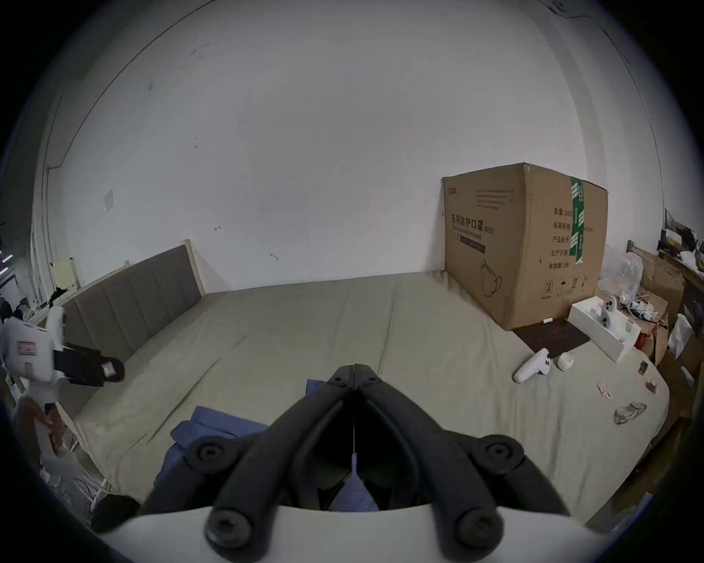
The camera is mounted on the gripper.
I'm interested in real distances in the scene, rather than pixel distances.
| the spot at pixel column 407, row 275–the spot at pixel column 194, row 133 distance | 155.4 cm. |
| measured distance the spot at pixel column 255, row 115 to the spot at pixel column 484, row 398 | 147.9 cm. |
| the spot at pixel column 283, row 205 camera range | 99.9 cm. |
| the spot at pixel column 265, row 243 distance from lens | 107.6 cm. |
